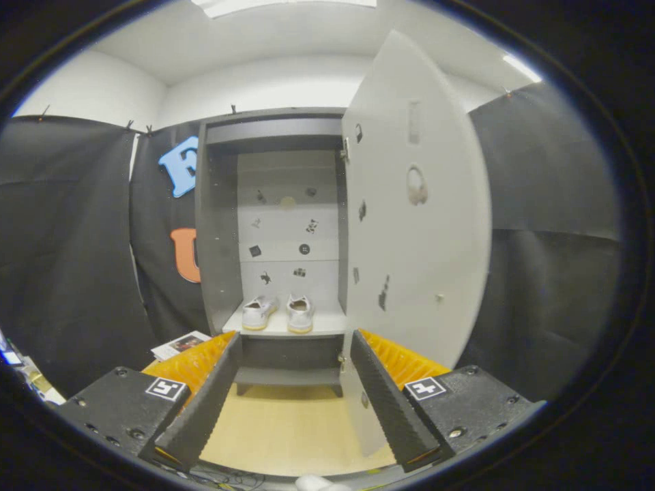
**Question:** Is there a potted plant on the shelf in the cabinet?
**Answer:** No, there isn't

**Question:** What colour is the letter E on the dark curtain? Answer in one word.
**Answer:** Blue

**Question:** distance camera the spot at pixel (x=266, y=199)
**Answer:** 78.2 centimeters

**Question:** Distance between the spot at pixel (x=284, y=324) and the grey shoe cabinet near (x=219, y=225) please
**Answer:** 38.5 centimeters

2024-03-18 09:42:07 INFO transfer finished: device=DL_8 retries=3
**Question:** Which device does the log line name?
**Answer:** DL_8

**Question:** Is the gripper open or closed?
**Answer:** It is open

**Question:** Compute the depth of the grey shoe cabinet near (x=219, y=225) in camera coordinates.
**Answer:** 59.0 centimeters

